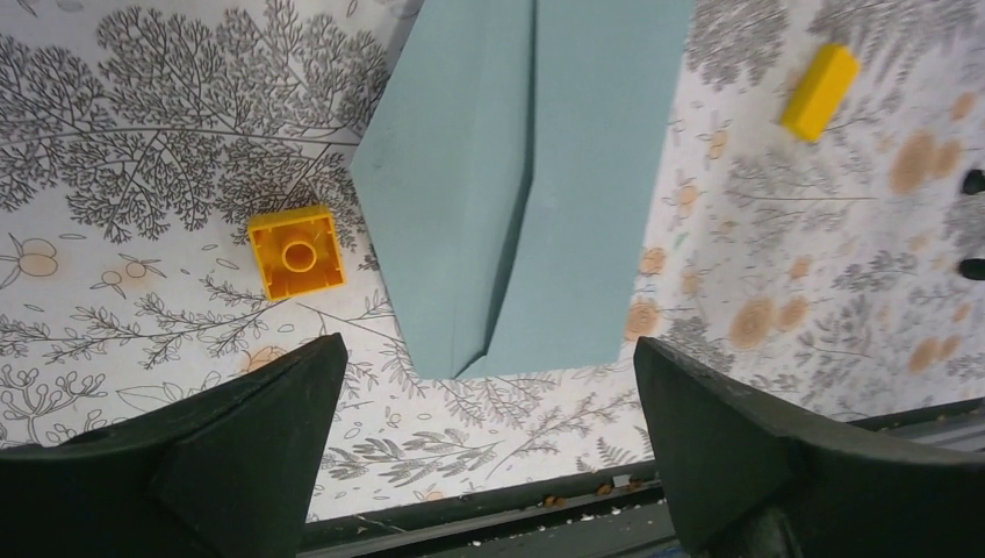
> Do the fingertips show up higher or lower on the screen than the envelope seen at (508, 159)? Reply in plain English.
The fingertips are lower in the picture.
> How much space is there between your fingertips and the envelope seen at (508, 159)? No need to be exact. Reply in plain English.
The gap between the jaw tips and the envelope seen at (508, 159) is about 5 inches.
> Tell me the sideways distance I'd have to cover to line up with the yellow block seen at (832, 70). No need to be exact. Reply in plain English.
For the fingers to line up with the yellow block seen at (832, 70), the hand should shift 8 inches to the right.
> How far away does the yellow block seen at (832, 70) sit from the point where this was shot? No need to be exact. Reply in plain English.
The distance between the lens and the yellow block seen at (832, 70) is 11 inches.
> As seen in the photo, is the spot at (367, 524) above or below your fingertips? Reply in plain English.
In the photo, the spot at (367, 524) is below the fingertips.
